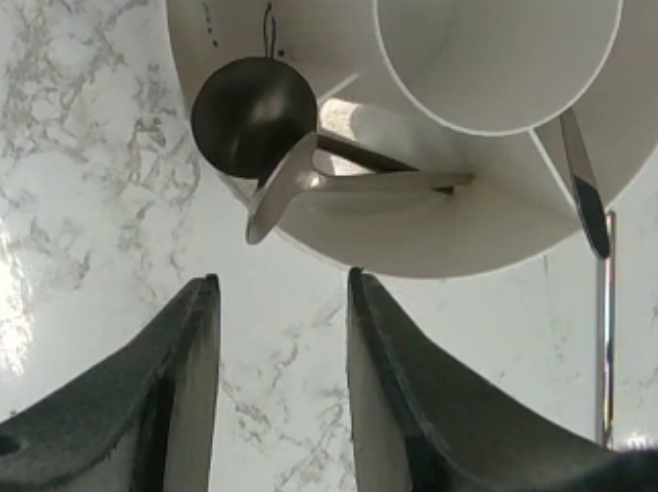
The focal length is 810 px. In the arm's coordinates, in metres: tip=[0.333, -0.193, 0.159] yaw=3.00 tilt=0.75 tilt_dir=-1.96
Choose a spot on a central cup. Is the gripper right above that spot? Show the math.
Central cup: at (462, 3)
Spot straight below the gripper: (197, 184)
Error right in the image ≈ 0.084 m
Error up in the image ≈ 0.062 m
Image right, in the arm's axes = (cos(yaw), sin(yaw)) = (cos(3.00), sin(3.00)) = (-0.990, 0.141)
Image up, in the arm's axes = (-sin(yaw), cos(yaw)) = (-0.141, -0.990)
Move = error right · image right + error up · image up = 0.084 · (-0.990, 0.141) + 0.062 · (-0.141, -0.990) = (-0.092, -0.050) m
New position = tip + move = (0.333, -0.193) + (-0.092, -0.050) = (0.241, -0.243) m
Distance to move = √((-0.092)² + (-0.050)²) = 0.105 m
Lined up (within 0.02 m)? 0.105 ≥ 0.02, so no
